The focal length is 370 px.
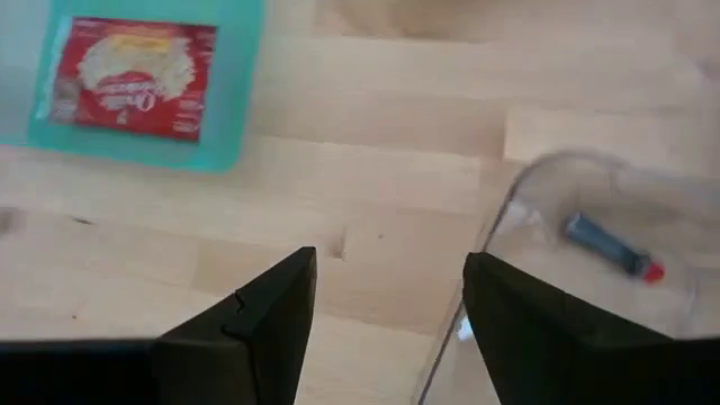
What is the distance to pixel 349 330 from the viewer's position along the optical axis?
0.950ft

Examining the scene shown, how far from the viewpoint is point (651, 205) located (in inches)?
10.07

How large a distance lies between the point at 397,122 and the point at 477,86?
0.222 feet

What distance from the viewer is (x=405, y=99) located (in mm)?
295

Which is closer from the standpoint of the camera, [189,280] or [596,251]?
[596,251]

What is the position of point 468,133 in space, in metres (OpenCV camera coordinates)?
(0.086, -0.052, 0.284)

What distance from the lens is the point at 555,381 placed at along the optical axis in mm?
64

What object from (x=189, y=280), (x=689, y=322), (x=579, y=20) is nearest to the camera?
(x=689, y=322)

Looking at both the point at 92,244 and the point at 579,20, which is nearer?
the point at 579,20

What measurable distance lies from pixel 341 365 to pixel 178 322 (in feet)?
0.486

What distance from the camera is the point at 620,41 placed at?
268 mm

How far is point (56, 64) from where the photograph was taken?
343mm

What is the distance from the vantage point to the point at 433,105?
0.290 meters

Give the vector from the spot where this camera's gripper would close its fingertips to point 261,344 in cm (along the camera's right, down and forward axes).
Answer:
(-2.7, 0.6, -4.8)

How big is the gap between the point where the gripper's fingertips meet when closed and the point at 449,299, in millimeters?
187

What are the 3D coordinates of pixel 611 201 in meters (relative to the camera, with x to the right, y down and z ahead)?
(0.182, 0.001, 0.261)

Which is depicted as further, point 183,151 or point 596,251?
point 183,151

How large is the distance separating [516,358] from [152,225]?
334 mm

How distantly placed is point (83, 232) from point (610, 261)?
1.462 feet

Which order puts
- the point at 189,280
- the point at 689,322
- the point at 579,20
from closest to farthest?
1. the point at 689,322
2. the point at 579,20
3. the point at 189,280

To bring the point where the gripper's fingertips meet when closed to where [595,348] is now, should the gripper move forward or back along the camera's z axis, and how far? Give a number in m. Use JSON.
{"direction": "back", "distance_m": 0.054}

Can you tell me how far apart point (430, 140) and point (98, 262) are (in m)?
0.319

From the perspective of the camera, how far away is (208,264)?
0.316 m

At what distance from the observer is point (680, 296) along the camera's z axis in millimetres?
248

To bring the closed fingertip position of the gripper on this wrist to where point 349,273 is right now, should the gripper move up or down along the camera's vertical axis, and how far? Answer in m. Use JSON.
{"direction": "down", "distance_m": 0.041}

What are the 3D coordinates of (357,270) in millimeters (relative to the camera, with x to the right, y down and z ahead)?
(0, 56, 292)

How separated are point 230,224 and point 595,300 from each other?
28.9cm
